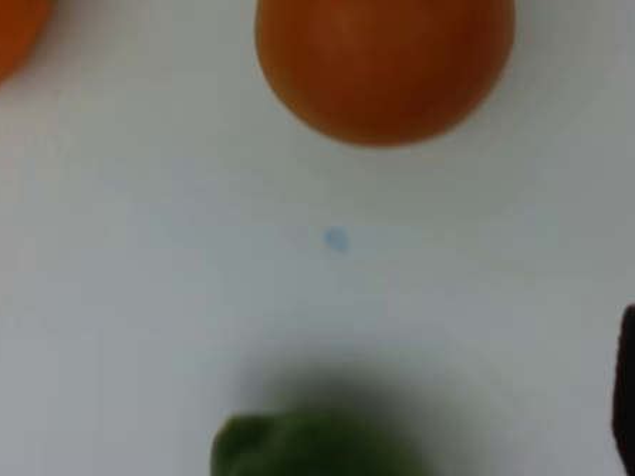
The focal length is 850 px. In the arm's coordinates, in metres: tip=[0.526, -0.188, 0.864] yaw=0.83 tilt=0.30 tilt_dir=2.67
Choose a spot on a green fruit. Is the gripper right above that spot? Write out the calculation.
Green fruit: at (296, 444)
Going straight down, the gripper lands at: (311, 196)
Offset right in the picture: about -0.003 m
Offset up in the picture: about -0.056 m
Picture right, in the arm's axes = (cos(yaw), sin(yaw)) = (cos(0.83), sin(0.83)) = (0.675, 0.738)
Picture up, in the arm's axes = (-sin(yaw), cos(yaw)) = (-0.738, 0.675)
Move = offset right * picture right + offset up * picture up = -0.003 * (0.675, 0.738) + (-0.056) * (-0.738, 0.675) = (0.039, -0.040) m
Target = tip + move = (0.526, -0.188) + (0.039, -0.040) = (0.565, -0.228) m
Length of the move = sqrt(0.039^2 + (-0.040)^2) = 0.056 m
Lined up (within 0.02 m)? 0.056 >= 0.02, so no
